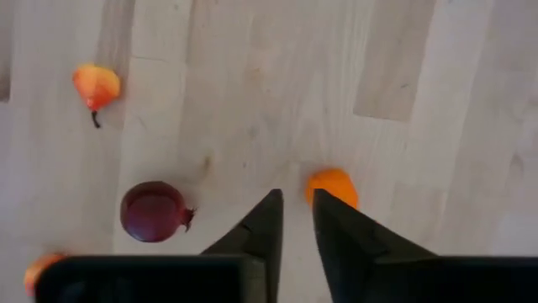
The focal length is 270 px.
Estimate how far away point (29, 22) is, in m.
0.216
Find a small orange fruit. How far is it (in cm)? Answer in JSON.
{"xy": [331, 180], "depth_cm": 21.1}
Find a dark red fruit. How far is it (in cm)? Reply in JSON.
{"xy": [155, 211], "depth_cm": 19.7}
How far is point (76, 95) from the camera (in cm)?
22.3
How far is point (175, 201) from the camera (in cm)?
20.7
